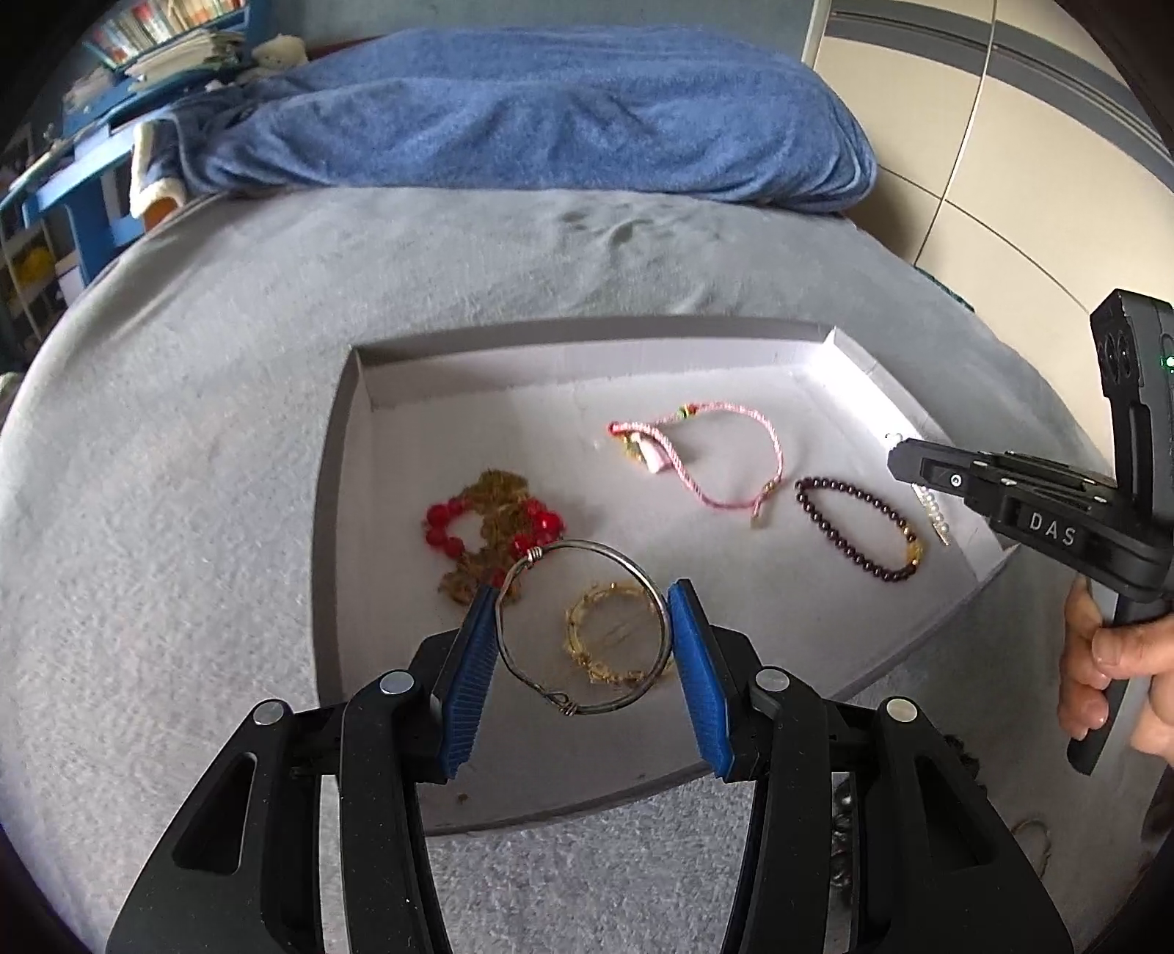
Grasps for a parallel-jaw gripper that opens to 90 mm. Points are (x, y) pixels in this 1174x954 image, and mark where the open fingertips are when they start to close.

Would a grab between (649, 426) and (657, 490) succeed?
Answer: No

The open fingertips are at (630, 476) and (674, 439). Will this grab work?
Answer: Yes

